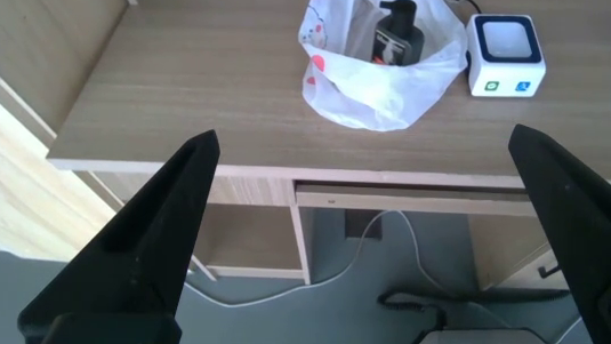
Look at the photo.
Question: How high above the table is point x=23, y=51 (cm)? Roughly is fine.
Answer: ~8 cm

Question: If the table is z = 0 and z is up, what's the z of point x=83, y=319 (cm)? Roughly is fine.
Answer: ~34 cm

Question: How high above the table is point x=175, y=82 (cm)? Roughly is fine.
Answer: ~0 cm

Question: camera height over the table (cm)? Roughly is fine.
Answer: ~41 cm

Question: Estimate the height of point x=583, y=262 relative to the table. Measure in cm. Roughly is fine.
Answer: ~32 cm

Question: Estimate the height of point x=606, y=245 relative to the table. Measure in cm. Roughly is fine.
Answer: ~33 cm

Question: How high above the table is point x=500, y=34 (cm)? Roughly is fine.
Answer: ~6 cm

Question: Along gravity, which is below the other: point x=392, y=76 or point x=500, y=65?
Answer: point x=500, y=65

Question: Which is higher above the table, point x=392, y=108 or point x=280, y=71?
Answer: point x=392, y=108

